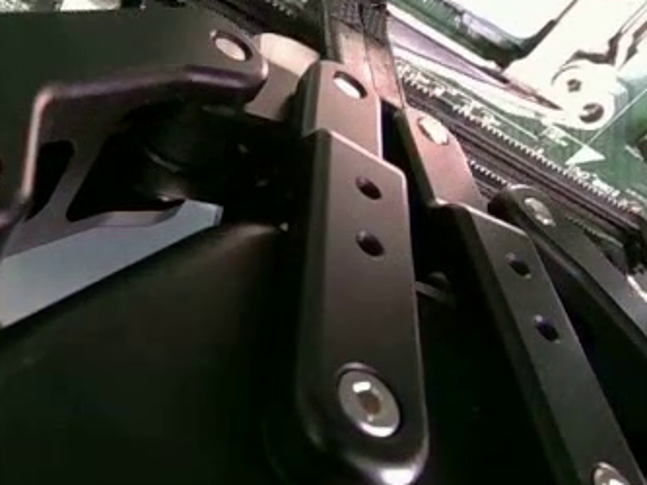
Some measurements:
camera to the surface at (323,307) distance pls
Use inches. 3.0 inches
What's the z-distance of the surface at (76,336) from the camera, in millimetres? 69 millimetres
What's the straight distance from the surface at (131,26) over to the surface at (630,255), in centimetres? 14.1 centimetres
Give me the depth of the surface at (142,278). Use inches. 3.1 inches
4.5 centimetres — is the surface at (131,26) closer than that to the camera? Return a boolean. false
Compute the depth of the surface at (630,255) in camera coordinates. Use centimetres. 19.5 centimetres
